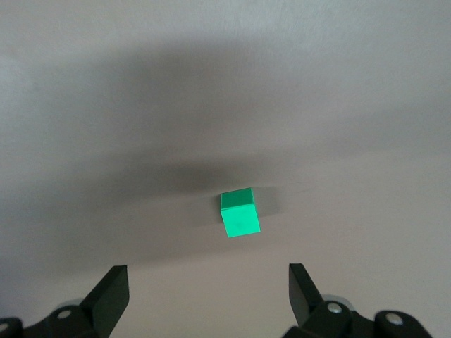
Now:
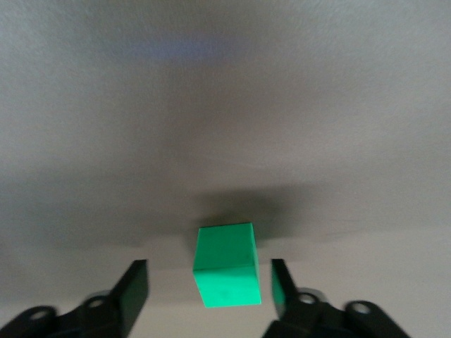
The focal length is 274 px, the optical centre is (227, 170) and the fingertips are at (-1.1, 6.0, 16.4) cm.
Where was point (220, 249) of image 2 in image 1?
[234, 200]
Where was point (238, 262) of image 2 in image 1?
[245, 203]
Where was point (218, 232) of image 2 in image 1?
[232, 193]
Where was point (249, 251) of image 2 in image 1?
[251, 199]
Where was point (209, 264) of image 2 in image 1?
[229, 206]
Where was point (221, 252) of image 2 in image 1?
[235, 201]
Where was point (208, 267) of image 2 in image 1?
[229, 208]
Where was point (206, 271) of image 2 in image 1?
[228, 208]
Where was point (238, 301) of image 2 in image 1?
[247, 230]
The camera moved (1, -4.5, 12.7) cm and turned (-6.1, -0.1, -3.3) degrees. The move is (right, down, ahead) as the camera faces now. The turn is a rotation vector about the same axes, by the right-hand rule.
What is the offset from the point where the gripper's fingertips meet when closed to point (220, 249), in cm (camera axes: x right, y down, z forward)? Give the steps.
Match in image 1: (234, 200)
Lens distortion: small
Without the rotation = (234, 200) rotated by (6.1, 0.1, 3.3) degrees = (234, 171)
Disparity in y = 171 − 249 = -78 px
Pixels from centre = 171 − 170 = 1 px
Depth = (focal length × move down − pixels from centre × move ahead) / disparity = (274 × (-4.5) − 1 × 12.7) / (-78) = (-1233 − 12.7) / (-78) = -1245.7 / (-78) = 16.0 cm
Right of the camera = (x − centre x) × depth / focal length = (220 − 227) × 16.0 / 274 = -0.4 cm
Down from the camera = (y − centre y) × depth / focal length = (249 − 170) × 16.0 / 274 = 4.6 cm
From the fingertips = (right, down, depth) − fingertips = (-0.4, 4.6, 16.0) − (-1.1, 6.0, 16.4) = (0.7, -1.4, -0.4) cm
Between the fingers? maybe
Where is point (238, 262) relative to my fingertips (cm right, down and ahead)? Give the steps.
Match in image 1: (245, 203)
Lens distortion: small
Without the rotation = (245, 203) rotated by (6.1, 0.1, 3.3) degrees = (244, 175)
Disparity in y = 175 − 262 = -87 px
Pixels from centre = 175 − 170 = 5 px
Depth = (focal length × move down − pixels from centre × move ahead) / disparity = (274 × (-4.5) − 5 × 12.7) / (-87) = (-1233 − 63.5) / (-87) = -1296.5 / (-87) = 14.9 cm
Right of the camera = (x − centre x) × depth / focal length = (238 − 227) × 14.9 / 274 = 0.6 cm
Down from the camera = (y − centre y) × depth / focal length = (262 − 170) × 14.9 / 274 = 5.0 cm
From the fingertips = (right, down, depth) − fingertips = (0.6, 5.0, 14.9) − (-1.1, 6.0, 16.4) = (1.7, -1.0, -1.5) cm
Between the fingers? maybe
